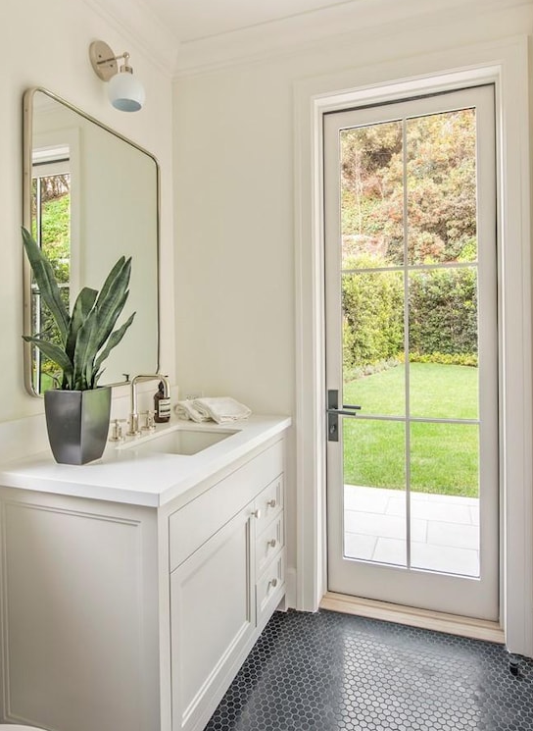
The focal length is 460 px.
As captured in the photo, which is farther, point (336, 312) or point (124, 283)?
point (336, 312)

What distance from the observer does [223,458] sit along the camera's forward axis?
4.64 feet

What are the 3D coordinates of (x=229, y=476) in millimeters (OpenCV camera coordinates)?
(-118, 359, 1495)

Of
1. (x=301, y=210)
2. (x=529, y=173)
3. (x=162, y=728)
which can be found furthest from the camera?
(x=301, y=210)

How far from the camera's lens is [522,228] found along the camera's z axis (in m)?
1.69

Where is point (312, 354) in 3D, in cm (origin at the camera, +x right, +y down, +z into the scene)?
(20, -5, 201)

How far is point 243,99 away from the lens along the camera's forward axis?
211 cm

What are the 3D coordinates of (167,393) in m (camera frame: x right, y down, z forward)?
(-0.43, 0.12, 1.99)

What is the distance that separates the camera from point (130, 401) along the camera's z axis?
1834mm

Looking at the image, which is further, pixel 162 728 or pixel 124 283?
pixel 124 283

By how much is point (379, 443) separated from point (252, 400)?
1.98 ft

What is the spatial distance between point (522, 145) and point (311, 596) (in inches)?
78.4

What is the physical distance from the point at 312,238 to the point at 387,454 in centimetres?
100

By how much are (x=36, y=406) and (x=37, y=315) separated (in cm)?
29

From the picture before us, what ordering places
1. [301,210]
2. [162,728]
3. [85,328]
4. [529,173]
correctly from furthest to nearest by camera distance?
1. [301,210]
2. [529,173]
3. [85,328]
4. [162,728]

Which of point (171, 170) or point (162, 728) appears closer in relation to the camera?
point (162, 728)

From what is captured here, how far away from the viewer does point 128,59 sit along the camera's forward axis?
1906 millimetres

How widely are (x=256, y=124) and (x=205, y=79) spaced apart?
354mm

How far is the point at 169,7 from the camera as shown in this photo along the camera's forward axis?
190 cm

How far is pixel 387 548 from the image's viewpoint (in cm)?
206

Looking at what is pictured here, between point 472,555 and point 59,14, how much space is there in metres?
2.57

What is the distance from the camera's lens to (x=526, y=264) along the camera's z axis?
1690 millimetres

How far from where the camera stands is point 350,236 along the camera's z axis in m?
2.09
